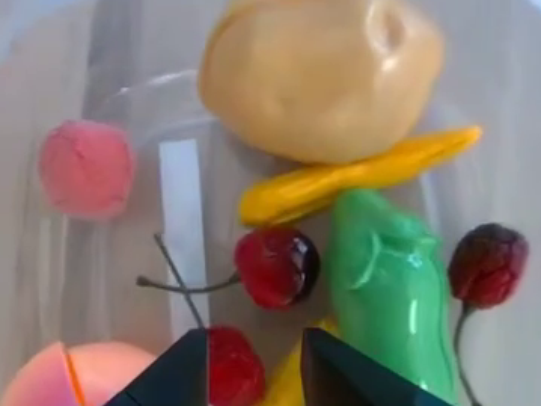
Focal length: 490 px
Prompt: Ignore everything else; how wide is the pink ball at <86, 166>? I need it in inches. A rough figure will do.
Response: I'd put it at 1 in.

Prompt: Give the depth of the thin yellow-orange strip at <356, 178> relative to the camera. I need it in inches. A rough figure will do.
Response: The depth is 5 in.

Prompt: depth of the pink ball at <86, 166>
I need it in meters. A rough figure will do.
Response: 0.14 m or so.

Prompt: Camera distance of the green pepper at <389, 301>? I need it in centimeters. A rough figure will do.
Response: Its depth is about 12 cm.

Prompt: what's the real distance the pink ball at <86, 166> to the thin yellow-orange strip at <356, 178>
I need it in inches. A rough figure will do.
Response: roughly 3 in

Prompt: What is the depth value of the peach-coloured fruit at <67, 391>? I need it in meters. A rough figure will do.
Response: It's 0.13 m away.

